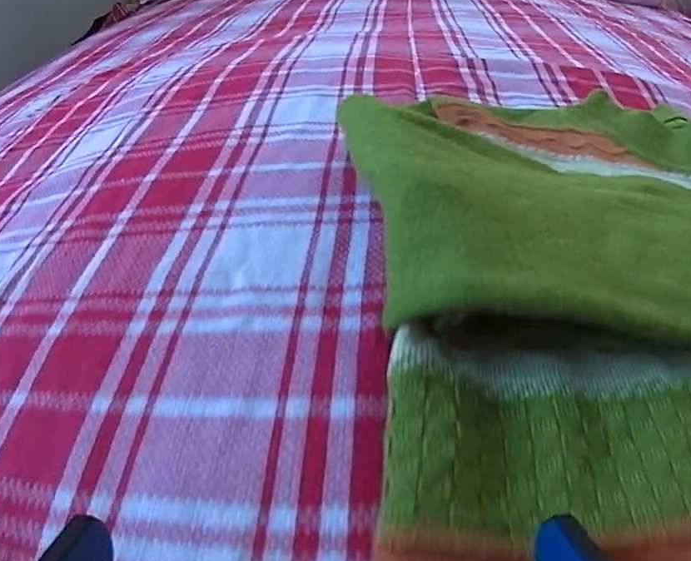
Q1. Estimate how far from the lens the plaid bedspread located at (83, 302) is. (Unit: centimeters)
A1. 19.4cm

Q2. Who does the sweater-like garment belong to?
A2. I can't tell from the photo who owns it.

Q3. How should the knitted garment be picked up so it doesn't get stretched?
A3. Gently, supporting it from underneath

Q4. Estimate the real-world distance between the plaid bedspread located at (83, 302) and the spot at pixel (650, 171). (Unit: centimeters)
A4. 28.7cm

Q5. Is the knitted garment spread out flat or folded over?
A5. Folded over

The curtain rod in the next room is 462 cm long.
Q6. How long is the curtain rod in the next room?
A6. The curtain rod in the next room is 462 cm long.

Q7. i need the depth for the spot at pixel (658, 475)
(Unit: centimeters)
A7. 10.8cm

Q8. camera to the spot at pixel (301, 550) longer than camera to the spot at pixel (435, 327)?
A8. no

